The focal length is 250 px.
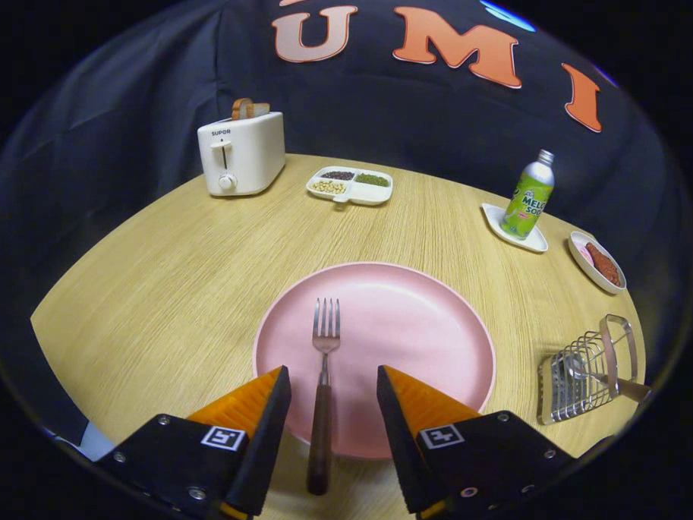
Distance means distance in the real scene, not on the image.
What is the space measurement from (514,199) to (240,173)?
47.5 cm

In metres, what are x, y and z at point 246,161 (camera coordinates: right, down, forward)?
(-0.162, -0.189, 0.357)

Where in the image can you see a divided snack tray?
(350, 185)

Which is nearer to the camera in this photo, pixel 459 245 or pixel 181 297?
pixel 181 297

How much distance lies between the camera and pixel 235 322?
207 mm

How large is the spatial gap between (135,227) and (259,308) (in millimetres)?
321

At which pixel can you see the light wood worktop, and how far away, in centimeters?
(169, 276), 24.0 centimeters

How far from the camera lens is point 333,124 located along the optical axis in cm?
63.2

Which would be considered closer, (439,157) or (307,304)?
(307,304)

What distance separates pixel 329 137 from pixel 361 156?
0.390ft

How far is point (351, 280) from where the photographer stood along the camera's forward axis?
246mm

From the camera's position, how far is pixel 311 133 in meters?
0.674

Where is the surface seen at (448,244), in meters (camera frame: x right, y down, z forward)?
(0.151, -0.027, 0.344)

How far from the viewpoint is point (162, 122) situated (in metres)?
0.520

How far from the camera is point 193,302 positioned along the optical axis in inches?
8.57

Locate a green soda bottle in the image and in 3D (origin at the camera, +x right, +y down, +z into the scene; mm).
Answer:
[529, 196], at (307, -125, 321)

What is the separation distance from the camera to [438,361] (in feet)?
0.612

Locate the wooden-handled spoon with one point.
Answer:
[593, 374]

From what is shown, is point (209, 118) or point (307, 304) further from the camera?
point (209, 118)

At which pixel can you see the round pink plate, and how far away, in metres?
(419, 322), 0.220 metres

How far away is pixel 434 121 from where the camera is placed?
0.538 metres

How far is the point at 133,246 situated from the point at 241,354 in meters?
0.282

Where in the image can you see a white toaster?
(240, 151)
